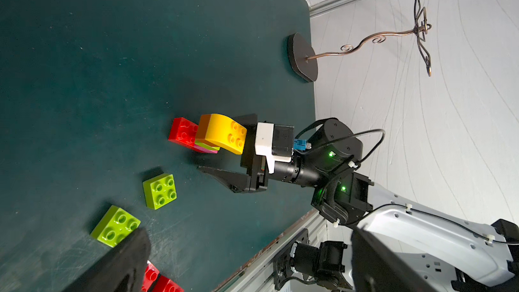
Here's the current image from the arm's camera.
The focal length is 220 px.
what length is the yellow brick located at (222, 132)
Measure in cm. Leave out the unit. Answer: 6.0
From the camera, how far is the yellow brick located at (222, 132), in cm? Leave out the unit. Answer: 25.6
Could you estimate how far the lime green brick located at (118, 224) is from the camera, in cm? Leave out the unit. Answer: 22.6
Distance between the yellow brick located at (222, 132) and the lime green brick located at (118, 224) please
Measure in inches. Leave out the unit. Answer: 5.6
